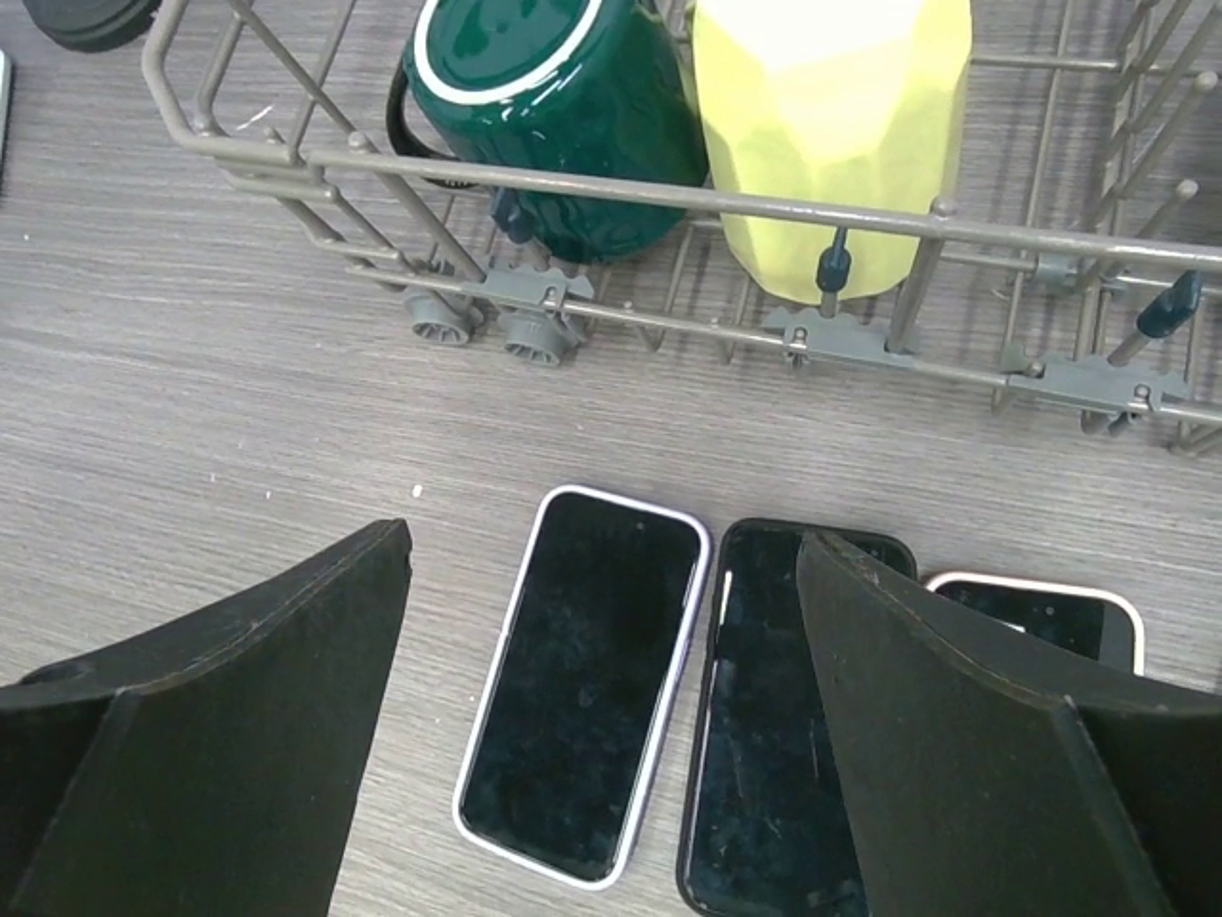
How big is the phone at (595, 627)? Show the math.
Physical span ≈ 15.0 cm
Opposite edges: (531, 867), (631, 499)
Span in the image = √((631 - 531)² + (867 - 499)²) = 381 px
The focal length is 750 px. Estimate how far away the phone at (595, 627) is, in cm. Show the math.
Depth = focal length × physical span / span in the image = 750 × 15.0 / 381 = 29.5 cm
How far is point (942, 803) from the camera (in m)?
0.09
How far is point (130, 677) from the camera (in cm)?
7.2
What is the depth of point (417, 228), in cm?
37.2
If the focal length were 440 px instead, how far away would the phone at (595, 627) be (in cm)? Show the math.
Depth = focal length × physical span / span in the image = 440 × 15.0 / 381 = 17.3 cm
